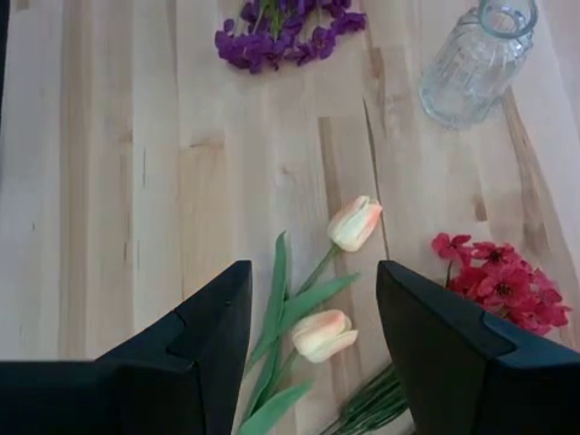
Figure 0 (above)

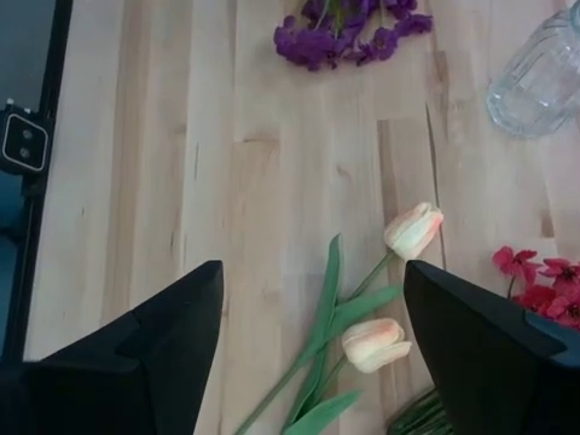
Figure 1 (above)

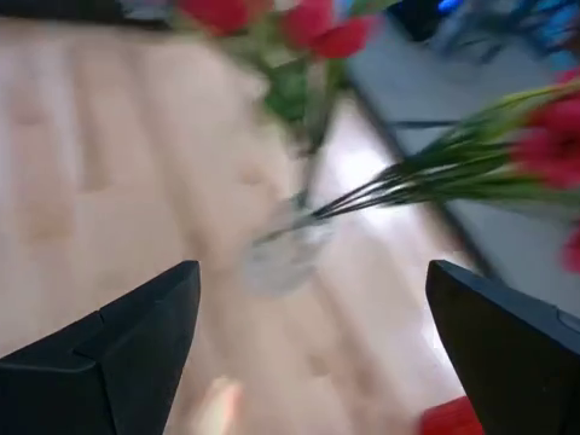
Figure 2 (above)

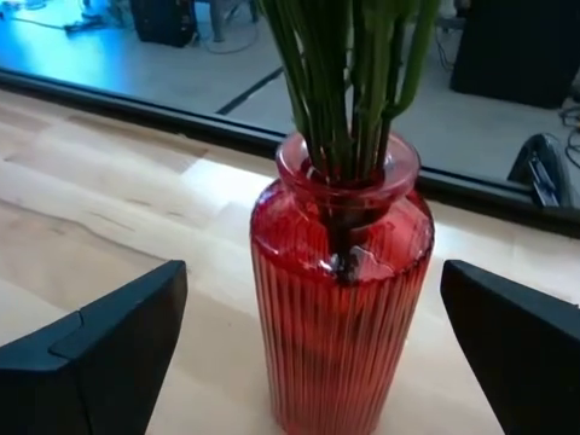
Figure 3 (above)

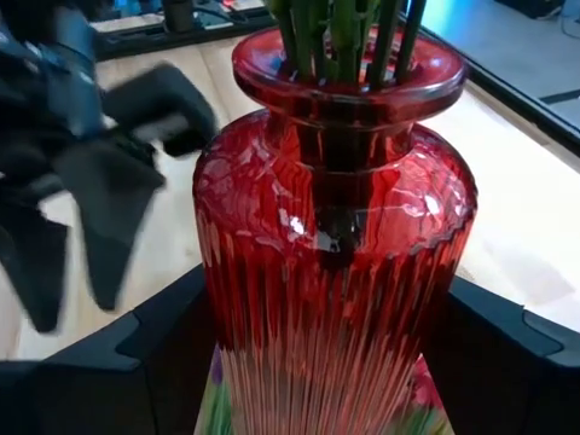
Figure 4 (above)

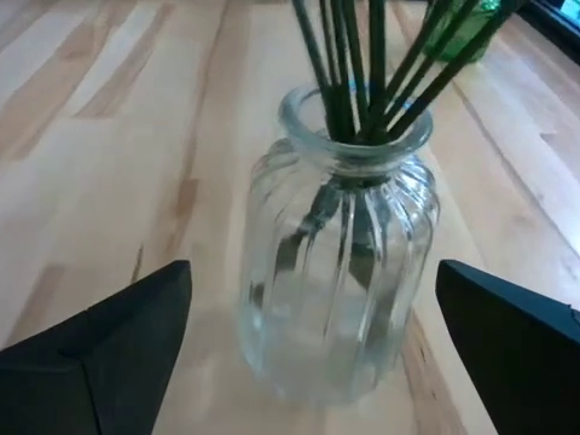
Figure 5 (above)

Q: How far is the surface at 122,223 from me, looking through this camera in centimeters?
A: 21.0 cm
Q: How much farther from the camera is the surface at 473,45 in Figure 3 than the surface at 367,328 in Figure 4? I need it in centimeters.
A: 206.3 cm
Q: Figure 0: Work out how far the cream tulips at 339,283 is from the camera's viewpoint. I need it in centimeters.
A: 31.9 cm
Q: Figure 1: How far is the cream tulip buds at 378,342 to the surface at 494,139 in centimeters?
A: 19.7 cm
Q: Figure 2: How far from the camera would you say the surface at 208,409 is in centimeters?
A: 28.3 cm
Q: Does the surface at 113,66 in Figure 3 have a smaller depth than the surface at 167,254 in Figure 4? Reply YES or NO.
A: NO
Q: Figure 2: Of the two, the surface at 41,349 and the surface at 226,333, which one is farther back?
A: The surface at 226,333
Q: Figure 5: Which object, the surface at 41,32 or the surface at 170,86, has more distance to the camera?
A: The surface at 41,32
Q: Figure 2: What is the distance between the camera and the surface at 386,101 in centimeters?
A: 244.7 cm
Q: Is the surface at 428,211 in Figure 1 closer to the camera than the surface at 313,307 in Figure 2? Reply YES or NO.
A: YES
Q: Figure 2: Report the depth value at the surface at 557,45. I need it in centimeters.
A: 434.1 cm
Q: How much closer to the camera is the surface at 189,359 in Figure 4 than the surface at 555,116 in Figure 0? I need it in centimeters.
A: 26.4 cm
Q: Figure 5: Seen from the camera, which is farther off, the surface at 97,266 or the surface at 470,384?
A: The surface at 97,266
